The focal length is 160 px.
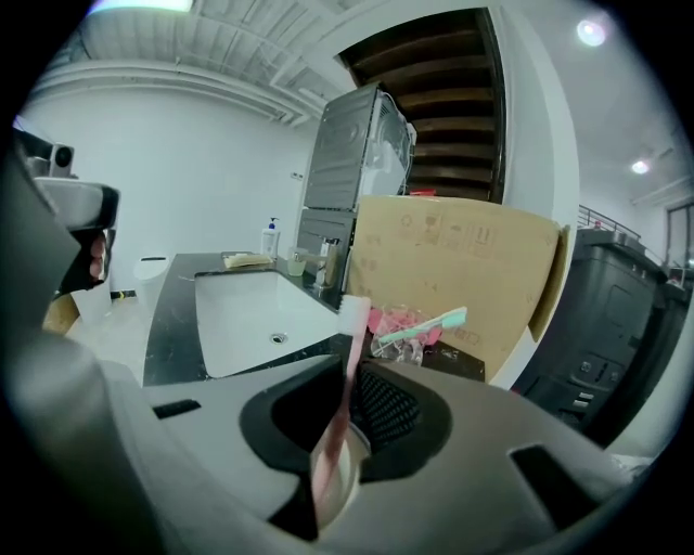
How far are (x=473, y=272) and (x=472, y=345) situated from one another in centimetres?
17.6

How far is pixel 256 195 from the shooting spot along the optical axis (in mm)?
2014

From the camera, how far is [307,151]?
2220 millimetres

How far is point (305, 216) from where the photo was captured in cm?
107.2

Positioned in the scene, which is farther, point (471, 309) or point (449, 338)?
point (449, 338)

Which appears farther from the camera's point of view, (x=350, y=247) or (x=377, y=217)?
(x=350, y=247)

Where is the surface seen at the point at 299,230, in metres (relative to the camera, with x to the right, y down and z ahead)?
(-0.349, -0.329, 1.126)

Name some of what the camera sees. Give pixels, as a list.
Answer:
- pink toothbrush [351,323]

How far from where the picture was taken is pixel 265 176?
6.506 ft

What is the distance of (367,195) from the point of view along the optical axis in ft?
1.506

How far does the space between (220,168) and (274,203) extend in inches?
35.56

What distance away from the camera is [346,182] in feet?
2.673

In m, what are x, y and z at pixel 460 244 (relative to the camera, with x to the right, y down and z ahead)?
(0.247, -0.070, 0.318)

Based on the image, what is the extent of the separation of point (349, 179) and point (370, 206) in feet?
1.528

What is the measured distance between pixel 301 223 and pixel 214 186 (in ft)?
5.488

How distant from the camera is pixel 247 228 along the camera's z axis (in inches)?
82.50

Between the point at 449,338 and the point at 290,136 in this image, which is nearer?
the point at 449,338

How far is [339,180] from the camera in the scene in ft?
2.760
